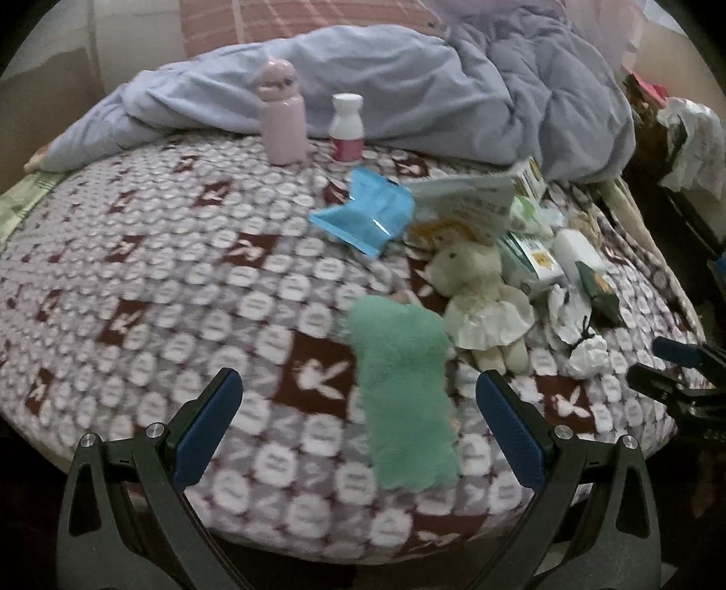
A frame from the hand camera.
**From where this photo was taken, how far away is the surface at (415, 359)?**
It's 0.146 meters away.

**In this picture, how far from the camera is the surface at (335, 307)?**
Around 0.221 meters.

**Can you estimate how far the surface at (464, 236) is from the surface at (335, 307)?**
Close to 0.126 meters.

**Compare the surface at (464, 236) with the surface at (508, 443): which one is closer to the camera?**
The surface at (508, 443) is closest.

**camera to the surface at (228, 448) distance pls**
Its depth is about 0.144 meters.

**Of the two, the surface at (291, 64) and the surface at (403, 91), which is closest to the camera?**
That's the surface at (291, 64).

